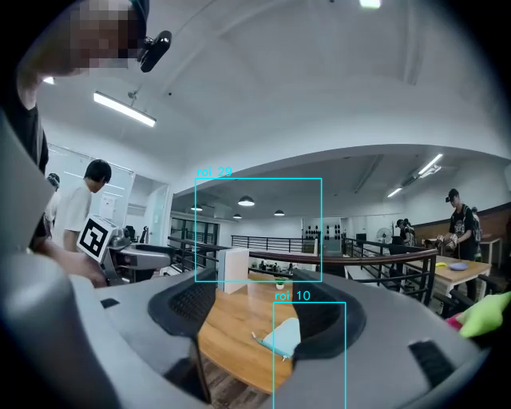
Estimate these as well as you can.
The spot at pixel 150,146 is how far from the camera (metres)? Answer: 2.18
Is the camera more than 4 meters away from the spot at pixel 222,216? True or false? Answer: true
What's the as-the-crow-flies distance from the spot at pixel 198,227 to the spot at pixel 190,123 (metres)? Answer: 5.28
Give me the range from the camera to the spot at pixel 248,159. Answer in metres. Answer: 1.71
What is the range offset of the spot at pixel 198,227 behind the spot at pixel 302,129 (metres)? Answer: 4.92
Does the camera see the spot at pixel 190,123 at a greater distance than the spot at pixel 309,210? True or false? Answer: false
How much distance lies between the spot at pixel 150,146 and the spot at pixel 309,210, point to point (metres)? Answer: 6.30
